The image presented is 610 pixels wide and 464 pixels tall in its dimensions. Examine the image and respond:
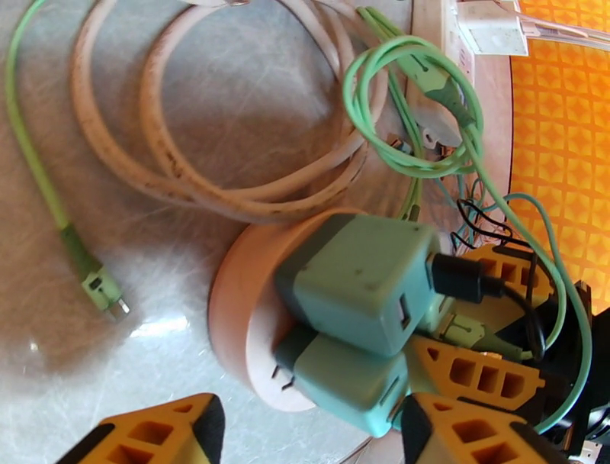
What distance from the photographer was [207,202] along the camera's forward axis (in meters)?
0.100

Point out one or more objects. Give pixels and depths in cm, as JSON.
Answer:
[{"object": "round pale socket", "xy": [239, 305], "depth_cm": 11.4}, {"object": "biggest teal plug", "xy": [355, 278], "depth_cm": 9.4}]

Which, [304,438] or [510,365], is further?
[304,438]

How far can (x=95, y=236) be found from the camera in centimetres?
9.0

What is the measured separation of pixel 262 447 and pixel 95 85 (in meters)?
0.209

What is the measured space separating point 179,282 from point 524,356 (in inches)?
6.22

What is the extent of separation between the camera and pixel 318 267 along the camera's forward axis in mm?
104

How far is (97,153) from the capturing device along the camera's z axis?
8.3cm

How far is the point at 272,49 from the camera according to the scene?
0.121 metres

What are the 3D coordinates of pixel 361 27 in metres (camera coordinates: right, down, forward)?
(0.029, -0.116, 0.139)

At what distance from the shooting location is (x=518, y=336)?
0.126 m

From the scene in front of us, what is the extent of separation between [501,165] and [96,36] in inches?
22.75

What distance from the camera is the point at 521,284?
0.130 m

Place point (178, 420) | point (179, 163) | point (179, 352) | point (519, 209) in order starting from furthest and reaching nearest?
point (519, 209) → point (179, 352) → point (179, 163) → point (178, 420)

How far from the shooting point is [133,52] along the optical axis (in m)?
0.081

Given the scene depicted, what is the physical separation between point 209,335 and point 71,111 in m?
0.105

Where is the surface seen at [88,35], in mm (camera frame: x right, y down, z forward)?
(-73, -70, 67)

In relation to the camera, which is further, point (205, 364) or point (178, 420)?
point (205, 364)
